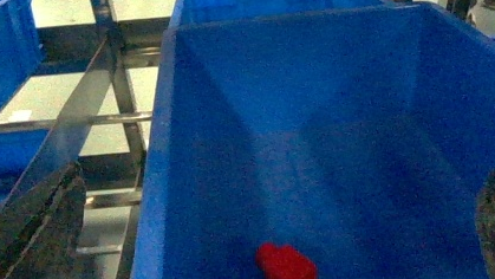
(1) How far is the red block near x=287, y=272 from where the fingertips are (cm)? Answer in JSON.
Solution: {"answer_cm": 34.8}
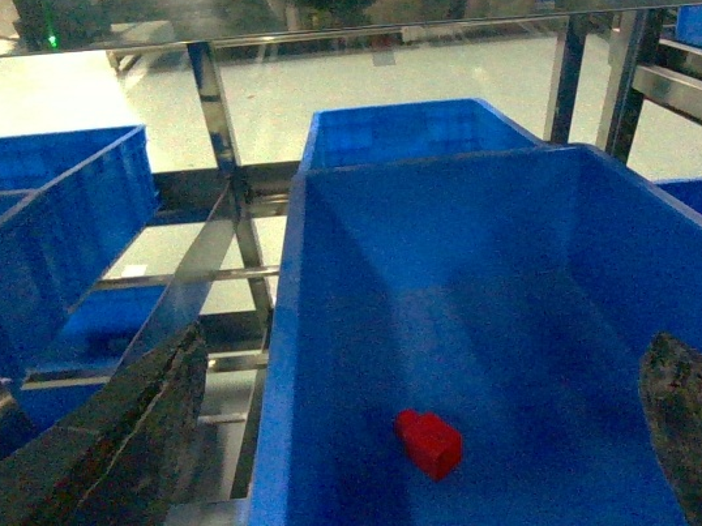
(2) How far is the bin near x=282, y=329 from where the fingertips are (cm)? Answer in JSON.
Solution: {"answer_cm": 25.3}
